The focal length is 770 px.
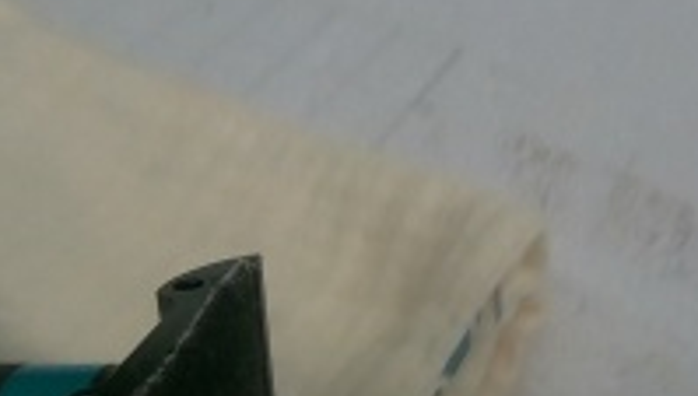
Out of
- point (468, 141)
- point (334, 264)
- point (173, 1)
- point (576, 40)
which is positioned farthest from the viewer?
point (173, 1)

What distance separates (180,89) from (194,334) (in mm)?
124

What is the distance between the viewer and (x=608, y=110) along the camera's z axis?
0.598 feet

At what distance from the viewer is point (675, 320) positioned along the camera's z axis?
0.141 meters

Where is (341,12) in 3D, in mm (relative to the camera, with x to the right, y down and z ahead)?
(-1, -51, 221)

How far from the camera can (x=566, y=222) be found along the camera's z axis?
0.161 metres

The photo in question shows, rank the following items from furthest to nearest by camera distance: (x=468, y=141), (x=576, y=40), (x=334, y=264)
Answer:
1. (x=576, y=40)
2. (x=468, y=141)
3. (x=334, y=264)

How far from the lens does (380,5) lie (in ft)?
0.727

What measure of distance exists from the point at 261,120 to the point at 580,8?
0.096 meters

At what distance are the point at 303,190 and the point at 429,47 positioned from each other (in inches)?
2.87

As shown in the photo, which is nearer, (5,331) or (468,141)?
(5,331)

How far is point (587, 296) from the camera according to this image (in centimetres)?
14.7

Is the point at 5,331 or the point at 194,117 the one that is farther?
the point at 194,117

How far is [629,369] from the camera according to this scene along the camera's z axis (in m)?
0.135

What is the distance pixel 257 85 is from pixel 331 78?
0.74 inches

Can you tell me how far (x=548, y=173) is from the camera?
17.1cm

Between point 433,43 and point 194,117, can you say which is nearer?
point 194,117

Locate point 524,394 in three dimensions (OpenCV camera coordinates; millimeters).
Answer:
(32, 36, 135)

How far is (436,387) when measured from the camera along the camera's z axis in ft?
0.371

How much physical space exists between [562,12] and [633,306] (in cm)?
9.8

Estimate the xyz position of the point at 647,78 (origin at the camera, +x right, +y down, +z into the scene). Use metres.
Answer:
(0.076, -0.030, 0.188)

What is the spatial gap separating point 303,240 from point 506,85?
0.077 meters

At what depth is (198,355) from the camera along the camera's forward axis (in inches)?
3.15
